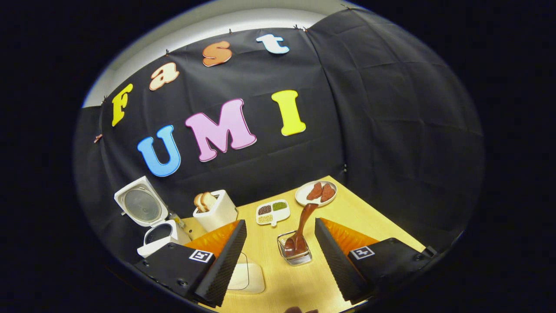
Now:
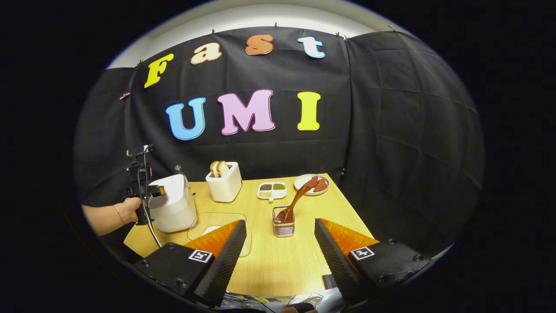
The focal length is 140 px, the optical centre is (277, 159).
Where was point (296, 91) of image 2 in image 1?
[269, 93]
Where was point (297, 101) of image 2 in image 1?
[273, 104]
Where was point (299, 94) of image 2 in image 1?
[273, 96]
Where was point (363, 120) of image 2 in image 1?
[350, 107]
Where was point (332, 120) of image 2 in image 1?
[317, 115]
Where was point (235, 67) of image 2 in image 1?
[196, 83]
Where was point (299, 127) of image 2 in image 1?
[284, 132]
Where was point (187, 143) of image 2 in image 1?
[168, 179]
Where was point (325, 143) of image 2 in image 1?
[317, 143]
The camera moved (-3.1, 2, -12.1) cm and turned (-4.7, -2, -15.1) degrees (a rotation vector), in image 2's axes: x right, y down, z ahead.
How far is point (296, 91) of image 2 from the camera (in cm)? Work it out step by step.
Match in image 1: (269, 93)
Lens distortion: too large to triangulate
Depth by eye ~ 82.0 cm
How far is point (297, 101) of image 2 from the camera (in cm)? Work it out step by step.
Match in image 1: (273, 104)
Lens distortion: too large to triangulate
Depth by eye ~ 84.3 cm
